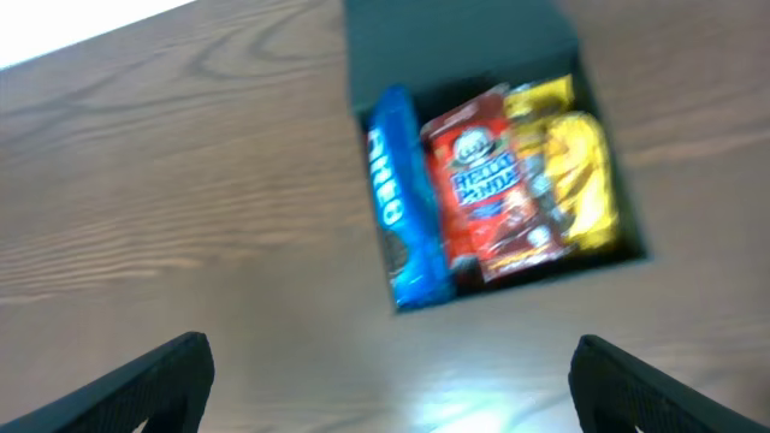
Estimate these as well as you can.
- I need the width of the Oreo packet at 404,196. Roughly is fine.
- I'd put it at 5 cm.
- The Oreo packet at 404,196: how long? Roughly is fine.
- 18 cm end to end.
